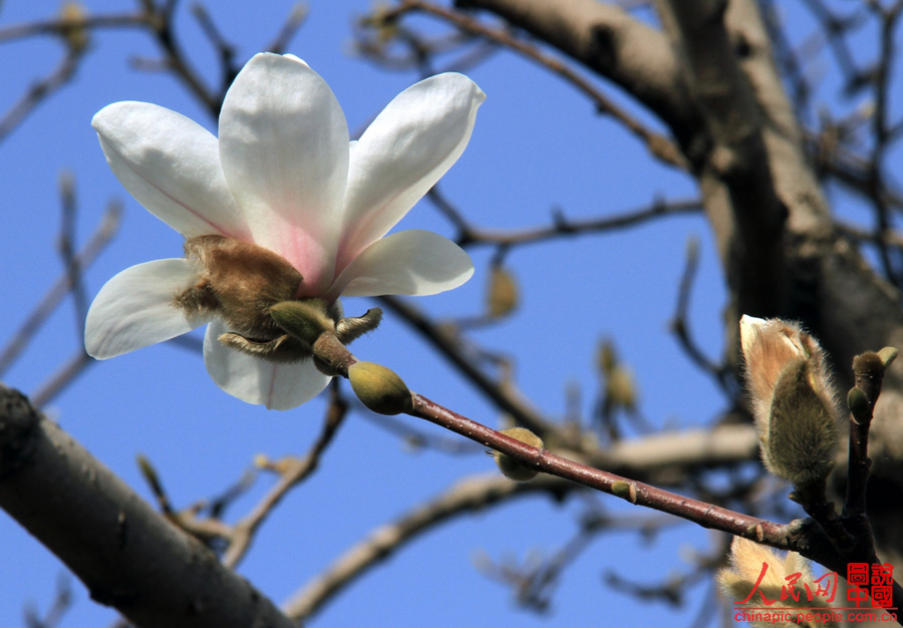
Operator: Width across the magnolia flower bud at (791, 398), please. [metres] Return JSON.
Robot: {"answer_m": 0.020}
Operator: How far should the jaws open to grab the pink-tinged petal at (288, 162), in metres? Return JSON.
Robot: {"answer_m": 0.033}
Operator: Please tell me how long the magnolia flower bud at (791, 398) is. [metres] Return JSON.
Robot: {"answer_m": 0.040}
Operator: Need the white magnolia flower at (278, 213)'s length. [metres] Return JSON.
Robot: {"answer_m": 0.123}
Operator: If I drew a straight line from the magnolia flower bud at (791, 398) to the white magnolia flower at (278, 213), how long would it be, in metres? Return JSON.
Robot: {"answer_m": 0.146}
